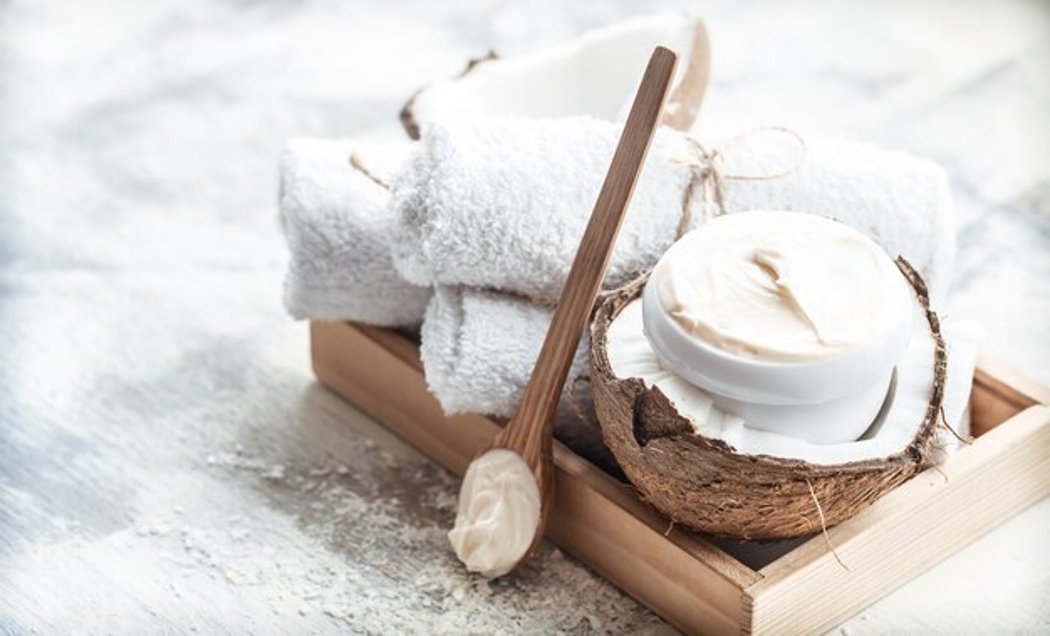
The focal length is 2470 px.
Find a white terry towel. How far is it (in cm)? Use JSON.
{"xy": [557, 183], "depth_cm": 88.9}
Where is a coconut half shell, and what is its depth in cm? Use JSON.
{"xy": [732, 474], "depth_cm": 80.2}
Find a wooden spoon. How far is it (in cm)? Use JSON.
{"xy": [581, 289], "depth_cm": 86.1}
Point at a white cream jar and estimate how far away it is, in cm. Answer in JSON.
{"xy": [780, 323], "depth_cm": 80.6}
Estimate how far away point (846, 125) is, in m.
1.16
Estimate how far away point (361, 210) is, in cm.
93.2
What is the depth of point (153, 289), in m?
1.06
